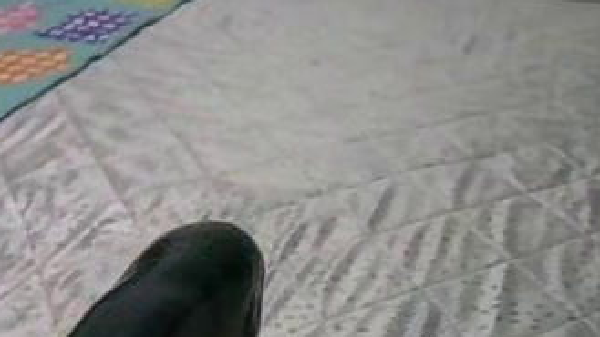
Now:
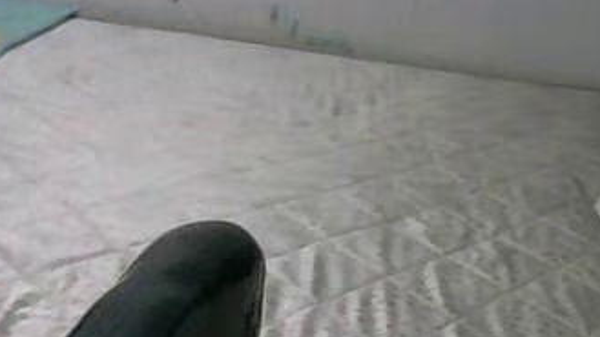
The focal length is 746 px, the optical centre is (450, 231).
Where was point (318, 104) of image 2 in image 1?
[451, 42]
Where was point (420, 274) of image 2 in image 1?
[490, 211]
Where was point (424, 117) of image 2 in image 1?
[562, 52]
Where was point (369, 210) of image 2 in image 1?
[462, 145]
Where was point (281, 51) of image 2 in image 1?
out of view
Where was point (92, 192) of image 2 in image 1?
[204, 126]
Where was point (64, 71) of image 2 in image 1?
[224, 20]
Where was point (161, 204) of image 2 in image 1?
[260, 138]
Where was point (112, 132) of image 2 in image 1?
[244, 72]
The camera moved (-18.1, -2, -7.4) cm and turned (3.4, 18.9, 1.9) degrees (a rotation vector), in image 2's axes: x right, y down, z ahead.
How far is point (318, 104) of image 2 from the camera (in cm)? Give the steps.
Match in image 1: (451, 42)
Lens distortion: small
Corrected for the turn = (451, 42) rotated by (-3.4, -18.9, -1.9) degrees = (191, 84)
Shift in x = 191 - 318 = -127 px
Pixels from centre = 191 - 450 = -259 px
Depth = (focal length × move right - pixels from centre × move ahead) / shift = (746 × (-18.1) - (-259) × (-7.4)) / (-127) = (-13502.6 - 1916.6) / (-127) = -15419.2 / (-127) = 121.4 cm
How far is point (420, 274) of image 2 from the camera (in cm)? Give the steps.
Match in image 1: (490, 211)
Lens distortion: small
Corrected for the turn = (490, 211) rotated by (-3.4, -18.9, -1.9) degrees = (238, 259)
Shift in x = 238 - 420 = -182 px
Pixels from centre = 238 - 450 = -212 px
Depth = (focal length × move right - pixels from centre × move ahead) / shift = (746 × (-18.1) - (-212) × (-7.4)) / (-182) = (-13502.6 - 1568.8) / (-182) = -15071.4 / (-182) = 82.8 cm
